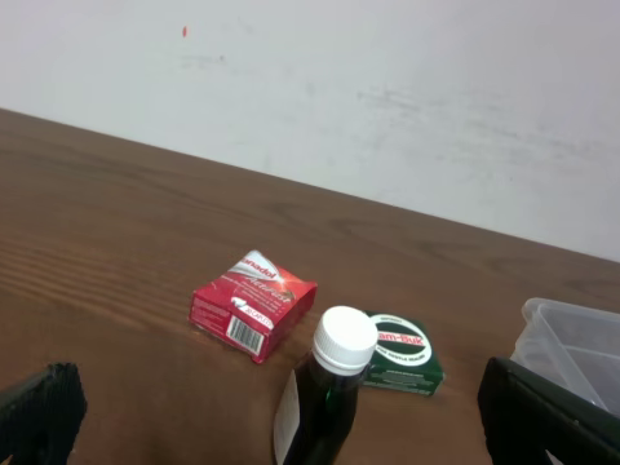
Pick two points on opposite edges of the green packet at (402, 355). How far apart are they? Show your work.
Actual size ≈ 6.0 cm
Edge pixels: (397, 389), (409, 319)
Apparent size = √((409 − 397)² + (389 − 319)²) = 71 px
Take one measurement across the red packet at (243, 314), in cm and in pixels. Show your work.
Actual size ≈ 7.8 cm
Edge pixels: (226, 343), (274, 264)
Apparent size = √((274 − 226)² + (343 − 264)²) = 92 px
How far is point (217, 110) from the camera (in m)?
0.587
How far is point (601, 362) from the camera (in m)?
0.311
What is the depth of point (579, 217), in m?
0.589
